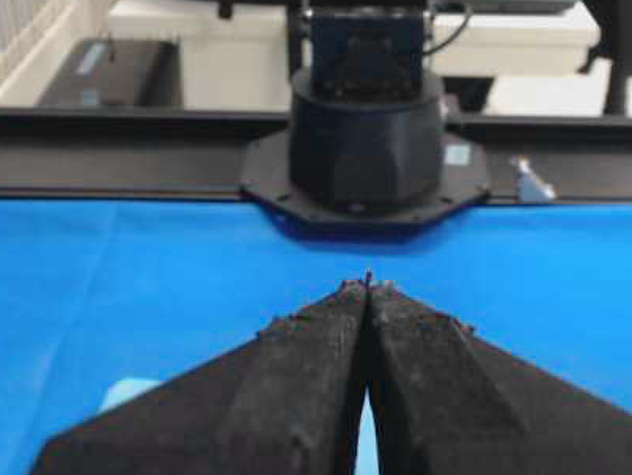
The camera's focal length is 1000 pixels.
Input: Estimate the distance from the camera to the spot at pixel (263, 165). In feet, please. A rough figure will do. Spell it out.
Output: Three feet
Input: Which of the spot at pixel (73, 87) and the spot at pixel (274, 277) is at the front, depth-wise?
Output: The spot at pixel (274, 277)
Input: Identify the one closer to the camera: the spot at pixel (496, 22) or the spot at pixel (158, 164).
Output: The spot at pixel (158, 164)
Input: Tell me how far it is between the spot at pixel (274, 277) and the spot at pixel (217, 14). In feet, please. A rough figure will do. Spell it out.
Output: Four feet
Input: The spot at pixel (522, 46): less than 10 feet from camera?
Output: Yep
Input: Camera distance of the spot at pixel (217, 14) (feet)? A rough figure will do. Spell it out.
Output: Six feet
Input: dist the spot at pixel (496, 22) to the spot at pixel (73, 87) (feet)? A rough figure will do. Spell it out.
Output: Two feet
